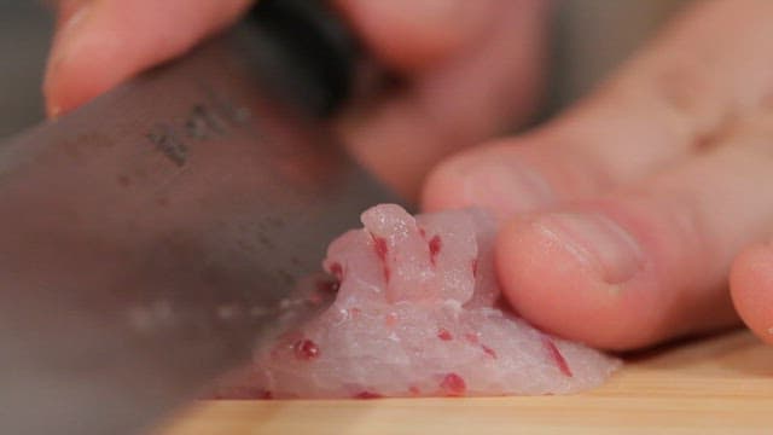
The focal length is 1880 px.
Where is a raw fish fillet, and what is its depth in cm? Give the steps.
Position in the image: (413, 320)
Edge pixels: (286, 320), (616, 360)
Apparent size = sqrt((616 - 286)**2 + (360 - 320)**2) = 332 px
Real size ~ 3.7 cm
Depth = focal length * real size / apparent size = 1880 * 3.7 / 332 = 21.0 cm
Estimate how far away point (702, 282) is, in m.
0.229
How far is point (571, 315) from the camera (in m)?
0.214
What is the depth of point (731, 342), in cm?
22.8
